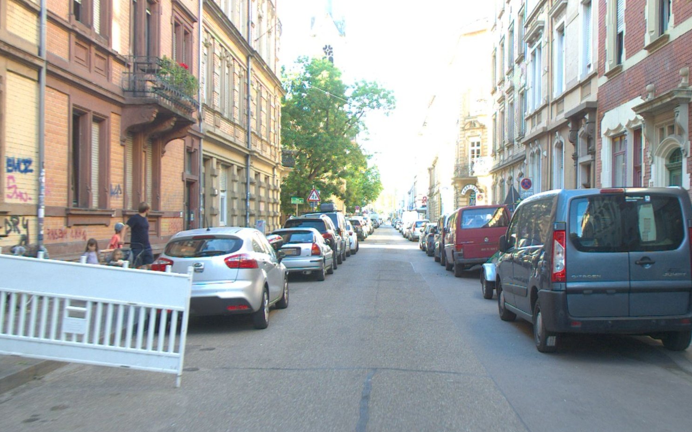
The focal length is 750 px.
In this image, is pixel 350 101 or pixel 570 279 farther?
pixel 350 101

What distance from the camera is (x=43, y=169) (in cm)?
1331

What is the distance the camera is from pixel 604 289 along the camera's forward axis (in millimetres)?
8518

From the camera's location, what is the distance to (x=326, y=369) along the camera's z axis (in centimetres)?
785

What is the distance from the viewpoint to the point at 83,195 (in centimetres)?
1562

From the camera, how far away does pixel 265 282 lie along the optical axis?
11001 millimetres

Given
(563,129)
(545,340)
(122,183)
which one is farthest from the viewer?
(563,129)

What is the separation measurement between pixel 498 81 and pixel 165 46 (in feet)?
75.2

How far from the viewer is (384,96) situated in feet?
178

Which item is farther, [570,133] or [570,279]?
[570,133]

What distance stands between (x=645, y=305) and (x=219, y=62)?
21647mm

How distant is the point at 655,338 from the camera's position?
9.92m

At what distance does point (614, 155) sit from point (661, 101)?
4879mm

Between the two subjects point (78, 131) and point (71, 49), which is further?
point (78, 131)

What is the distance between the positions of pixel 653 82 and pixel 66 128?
12.1 m

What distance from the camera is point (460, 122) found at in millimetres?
58722

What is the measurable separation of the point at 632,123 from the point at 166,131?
1153cm

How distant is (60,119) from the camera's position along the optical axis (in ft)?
46.7

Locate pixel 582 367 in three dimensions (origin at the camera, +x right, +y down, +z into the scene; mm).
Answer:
(2613, 1593, 8262)

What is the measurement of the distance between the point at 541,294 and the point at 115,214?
34.7 ft

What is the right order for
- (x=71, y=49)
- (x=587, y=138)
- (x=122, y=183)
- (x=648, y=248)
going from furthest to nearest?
(x=587, y=138), (x=122, y=183), (x=71, y=49), (x=648, y=248)

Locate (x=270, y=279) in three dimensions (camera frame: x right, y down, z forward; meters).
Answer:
(-1.15, 0.93, 11.51)

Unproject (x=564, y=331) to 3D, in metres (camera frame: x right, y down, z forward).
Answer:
(2.62, 1.33, 8.99)
